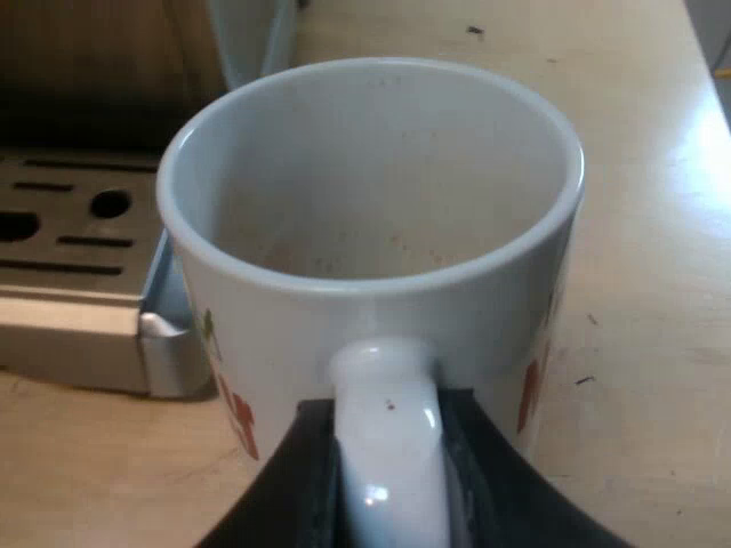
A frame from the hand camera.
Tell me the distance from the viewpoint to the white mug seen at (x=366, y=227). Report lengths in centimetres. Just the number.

18.4

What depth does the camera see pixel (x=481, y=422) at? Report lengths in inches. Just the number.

3.8

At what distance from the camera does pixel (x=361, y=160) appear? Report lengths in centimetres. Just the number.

17.1

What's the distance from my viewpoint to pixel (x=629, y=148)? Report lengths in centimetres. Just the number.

43.5

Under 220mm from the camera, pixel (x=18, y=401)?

no

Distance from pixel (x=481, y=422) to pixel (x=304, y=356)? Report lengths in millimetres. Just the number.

36

